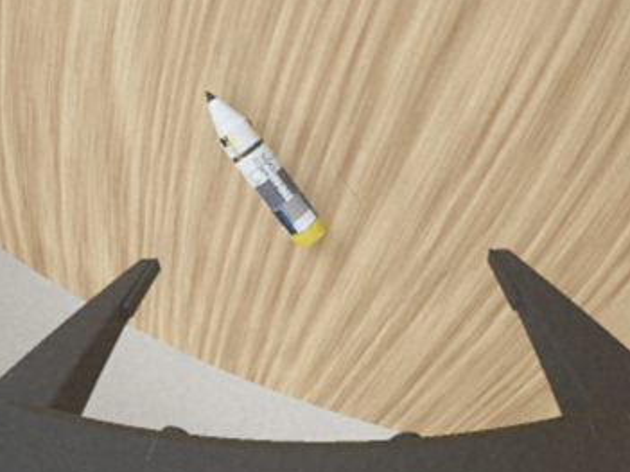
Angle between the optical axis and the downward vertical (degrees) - 35 degrees
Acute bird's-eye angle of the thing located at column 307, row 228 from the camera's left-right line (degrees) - 55 degrees
